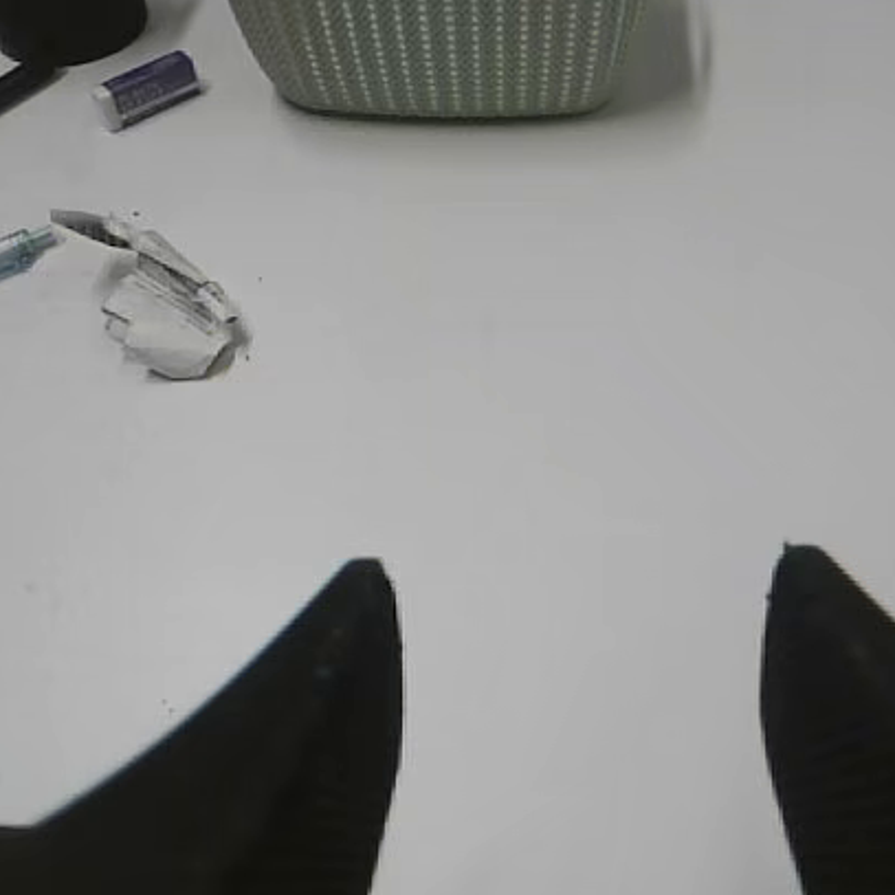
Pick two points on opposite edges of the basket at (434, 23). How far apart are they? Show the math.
True span ≈ 18.1 cm
Edges: (240, 21), (638, 21)
Span in the image = 638 − 240 = 398 px
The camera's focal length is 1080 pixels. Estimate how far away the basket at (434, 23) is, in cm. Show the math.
Distance from the camera = focal length × true span / span in the image = 1080 × 18.1 / 398 = 49.1 cm
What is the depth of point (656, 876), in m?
0.322
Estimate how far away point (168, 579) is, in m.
0.376
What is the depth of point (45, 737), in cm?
34.2
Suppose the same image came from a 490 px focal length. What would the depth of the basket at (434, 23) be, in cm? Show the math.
Distance from the camera = focal length × true span / span in the image = 490 × 18.1 / 398 = 22.3 cm
